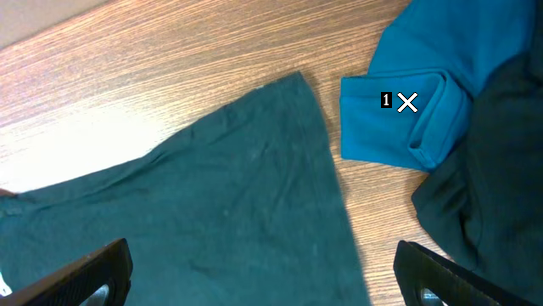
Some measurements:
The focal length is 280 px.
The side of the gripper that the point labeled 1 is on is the right.
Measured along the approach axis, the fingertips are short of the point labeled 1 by 17.6 centimeters.
